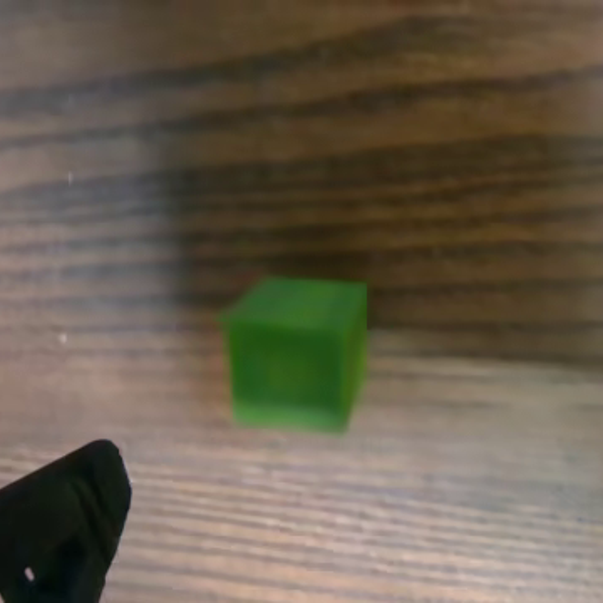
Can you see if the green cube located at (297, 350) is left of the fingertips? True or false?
true

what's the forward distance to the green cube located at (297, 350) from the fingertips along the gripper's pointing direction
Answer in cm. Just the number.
2.1

